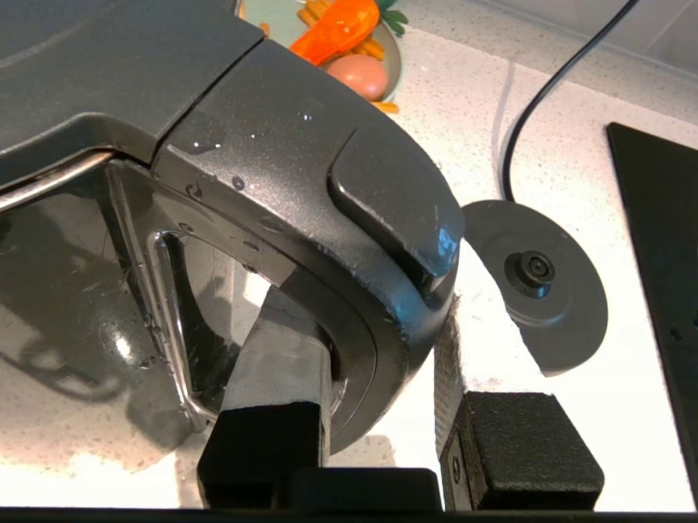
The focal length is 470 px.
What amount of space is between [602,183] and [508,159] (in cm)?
9.3

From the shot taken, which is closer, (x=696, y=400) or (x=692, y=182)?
(x=696, y=400)

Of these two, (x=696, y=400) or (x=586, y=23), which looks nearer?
(x=696, y=400)

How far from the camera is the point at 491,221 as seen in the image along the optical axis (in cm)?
36.0

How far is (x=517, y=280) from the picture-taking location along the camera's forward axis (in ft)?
1.10

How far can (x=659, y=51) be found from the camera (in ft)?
1.56

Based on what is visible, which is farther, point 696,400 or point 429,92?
point 429,92

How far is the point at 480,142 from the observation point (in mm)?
409

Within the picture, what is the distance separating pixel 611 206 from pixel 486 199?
0.12 metres

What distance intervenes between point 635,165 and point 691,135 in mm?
103

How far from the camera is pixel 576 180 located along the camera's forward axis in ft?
1.34

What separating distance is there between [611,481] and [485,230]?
18.2cm

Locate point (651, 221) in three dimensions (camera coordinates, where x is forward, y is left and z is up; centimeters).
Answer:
(40.2, -25.3, 3.4)

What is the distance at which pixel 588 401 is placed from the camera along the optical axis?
0.32 meters

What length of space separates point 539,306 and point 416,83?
22.8 cm

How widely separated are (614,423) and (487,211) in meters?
0.17

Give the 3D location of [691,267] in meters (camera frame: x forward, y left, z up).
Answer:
(0.386, -0.275, -0.005)

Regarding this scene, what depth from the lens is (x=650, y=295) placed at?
0.36 m

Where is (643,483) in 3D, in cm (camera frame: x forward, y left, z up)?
(30.0, -18.5, -14.0)

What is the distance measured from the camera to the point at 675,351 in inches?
13.67

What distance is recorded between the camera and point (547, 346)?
1.049ft
